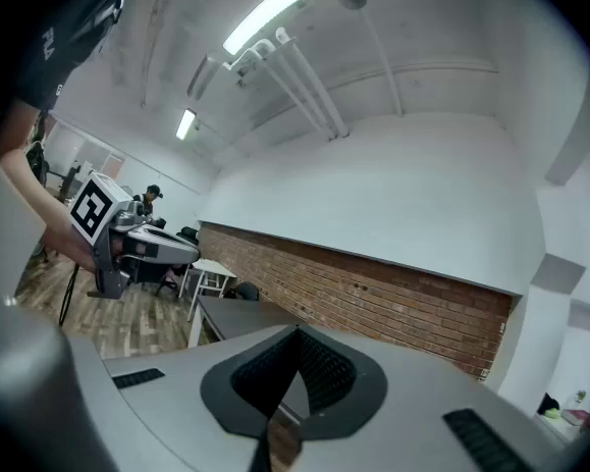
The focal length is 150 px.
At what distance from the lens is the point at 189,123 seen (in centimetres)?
227.1

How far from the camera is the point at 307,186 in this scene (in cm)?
162.6

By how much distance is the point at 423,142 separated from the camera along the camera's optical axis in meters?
1.007

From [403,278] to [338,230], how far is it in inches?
24.29

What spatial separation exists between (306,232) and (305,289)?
20.61 inches

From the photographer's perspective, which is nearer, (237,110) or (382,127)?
(382,127)

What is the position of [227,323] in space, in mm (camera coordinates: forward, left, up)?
(739, 376, -476)

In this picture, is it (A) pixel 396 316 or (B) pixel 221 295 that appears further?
(B) pixel 221 295

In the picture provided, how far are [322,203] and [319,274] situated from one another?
664 millimetres

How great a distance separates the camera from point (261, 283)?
5.634 ft

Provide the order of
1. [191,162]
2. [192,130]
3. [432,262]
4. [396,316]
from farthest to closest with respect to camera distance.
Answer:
[191,162] → [192,130] → [396,316] → [432,262]

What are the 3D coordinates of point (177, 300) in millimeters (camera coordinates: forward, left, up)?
(1815, 1692, -890)

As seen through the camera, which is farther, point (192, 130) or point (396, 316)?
point (192, 130)

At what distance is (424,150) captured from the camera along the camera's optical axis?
984 millimetres

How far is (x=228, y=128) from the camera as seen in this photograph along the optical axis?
2432 millimetres

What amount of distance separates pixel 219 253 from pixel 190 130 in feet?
8.777

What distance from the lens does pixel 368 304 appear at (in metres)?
1.022

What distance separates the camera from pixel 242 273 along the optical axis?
1980 millimetres

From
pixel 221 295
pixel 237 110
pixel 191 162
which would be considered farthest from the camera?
pixel 191 162

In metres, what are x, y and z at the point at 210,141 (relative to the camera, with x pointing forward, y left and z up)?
(2.815, 1.805, 2.024)

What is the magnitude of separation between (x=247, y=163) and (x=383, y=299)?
3087mm

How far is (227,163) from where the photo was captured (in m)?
3.414

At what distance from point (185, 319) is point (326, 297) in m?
1.663
